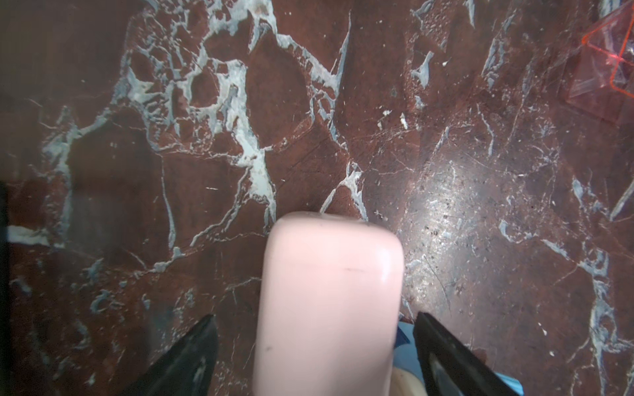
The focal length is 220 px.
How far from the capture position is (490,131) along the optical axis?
0.164m

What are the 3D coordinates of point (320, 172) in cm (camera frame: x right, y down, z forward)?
(0.3, -1.6, 15.9)

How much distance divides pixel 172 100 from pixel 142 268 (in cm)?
11.1

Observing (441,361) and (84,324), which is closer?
(441,361)

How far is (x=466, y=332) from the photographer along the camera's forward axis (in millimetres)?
160

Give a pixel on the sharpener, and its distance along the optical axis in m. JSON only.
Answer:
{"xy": [329, 301], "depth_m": 0.078}

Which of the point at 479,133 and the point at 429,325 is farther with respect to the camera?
the point at 479,133

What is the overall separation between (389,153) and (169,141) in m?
0.156

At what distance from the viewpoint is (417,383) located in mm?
99

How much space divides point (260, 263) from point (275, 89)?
116 mm

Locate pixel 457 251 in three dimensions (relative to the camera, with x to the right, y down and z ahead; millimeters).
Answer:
(102, 38, 161)

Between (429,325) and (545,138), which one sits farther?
(545,138)

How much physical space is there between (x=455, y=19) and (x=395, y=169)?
0.115 m

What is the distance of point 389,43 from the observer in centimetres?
16.3

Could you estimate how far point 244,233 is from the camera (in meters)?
0.155

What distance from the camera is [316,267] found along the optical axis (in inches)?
3.07

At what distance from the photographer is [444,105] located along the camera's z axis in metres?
0.163

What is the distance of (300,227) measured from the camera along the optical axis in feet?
0.265
